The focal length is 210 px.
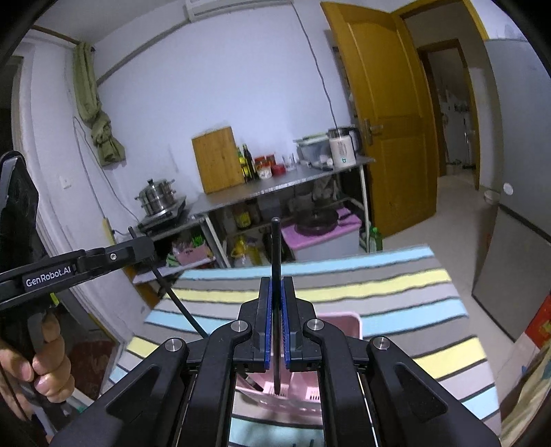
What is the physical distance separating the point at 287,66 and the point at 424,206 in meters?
1.705

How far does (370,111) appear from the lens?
1.179 m

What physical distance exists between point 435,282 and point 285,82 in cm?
160.6

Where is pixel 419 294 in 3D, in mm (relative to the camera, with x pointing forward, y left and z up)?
(332, -288, -126)

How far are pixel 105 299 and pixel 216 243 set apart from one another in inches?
33.19

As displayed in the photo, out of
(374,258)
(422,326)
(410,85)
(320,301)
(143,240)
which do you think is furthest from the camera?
(410,85)

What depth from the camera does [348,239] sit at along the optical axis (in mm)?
1401

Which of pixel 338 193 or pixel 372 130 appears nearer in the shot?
pixel 372 130

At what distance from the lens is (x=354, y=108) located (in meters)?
1.387

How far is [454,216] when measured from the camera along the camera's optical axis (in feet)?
5.118

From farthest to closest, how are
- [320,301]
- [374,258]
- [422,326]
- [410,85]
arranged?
[410,85], [374,258], [320,301], [422,326]

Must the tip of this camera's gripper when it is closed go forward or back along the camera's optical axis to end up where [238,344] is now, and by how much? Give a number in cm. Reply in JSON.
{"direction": "back", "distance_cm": 5.8}

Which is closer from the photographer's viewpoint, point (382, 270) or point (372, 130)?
point (382, 270)

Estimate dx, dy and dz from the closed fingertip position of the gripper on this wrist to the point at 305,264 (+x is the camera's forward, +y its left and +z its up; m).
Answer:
(0.424, -0.082, -0.053)

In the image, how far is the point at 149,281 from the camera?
140.1cm

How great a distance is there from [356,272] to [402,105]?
1492 mm

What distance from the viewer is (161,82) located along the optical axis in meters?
1.156

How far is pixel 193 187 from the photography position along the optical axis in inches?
60.65

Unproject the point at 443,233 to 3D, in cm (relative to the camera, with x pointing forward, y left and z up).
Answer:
(142.2, -148.8, -2.7)

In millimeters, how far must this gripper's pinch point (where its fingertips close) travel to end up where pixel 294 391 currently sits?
165

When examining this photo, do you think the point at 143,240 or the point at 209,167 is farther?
the point at 209,167

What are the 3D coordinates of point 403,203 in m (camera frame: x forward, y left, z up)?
(1.533, -1.088, 0.228)

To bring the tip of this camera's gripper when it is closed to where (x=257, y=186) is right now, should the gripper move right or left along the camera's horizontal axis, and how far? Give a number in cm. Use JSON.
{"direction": "left", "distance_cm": 10.6}

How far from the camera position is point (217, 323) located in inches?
16.63

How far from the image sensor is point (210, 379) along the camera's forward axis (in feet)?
0.168

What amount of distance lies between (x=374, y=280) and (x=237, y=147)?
1.373 m

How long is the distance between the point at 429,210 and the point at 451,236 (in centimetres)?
38.5
